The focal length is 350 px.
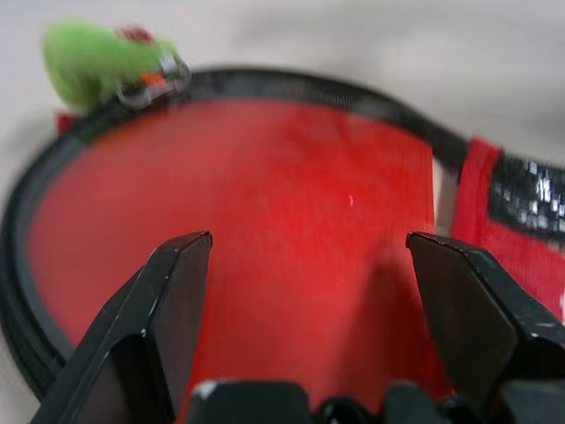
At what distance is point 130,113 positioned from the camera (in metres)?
0.165

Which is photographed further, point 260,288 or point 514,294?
point 260,288

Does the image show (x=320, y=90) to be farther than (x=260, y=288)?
Yes

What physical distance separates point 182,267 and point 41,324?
5.5cm

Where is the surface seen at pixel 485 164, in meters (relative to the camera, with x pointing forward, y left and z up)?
(0.136, -0.079, 0.020)

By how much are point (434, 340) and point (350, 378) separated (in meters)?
0.023

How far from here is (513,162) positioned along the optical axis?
135 millimetres

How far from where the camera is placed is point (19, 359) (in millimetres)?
94

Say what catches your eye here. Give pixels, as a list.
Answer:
- red fabric (265, 176)

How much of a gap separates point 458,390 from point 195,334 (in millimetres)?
58

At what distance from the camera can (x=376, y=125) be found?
0.526 feet

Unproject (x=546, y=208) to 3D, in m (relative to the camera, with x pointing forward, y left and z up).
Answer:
(0.123, -0.093, 0.002)

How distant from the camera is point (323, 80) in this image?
182mm

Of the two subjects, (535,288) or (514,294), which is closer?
(514,294)

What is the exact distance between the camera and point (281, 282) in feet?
0.350

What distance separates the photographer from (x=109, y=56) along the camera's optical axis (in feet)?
0.507

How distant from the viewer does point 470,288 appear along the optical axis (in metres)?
0.070

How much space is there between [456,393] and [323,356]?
1.27 inches
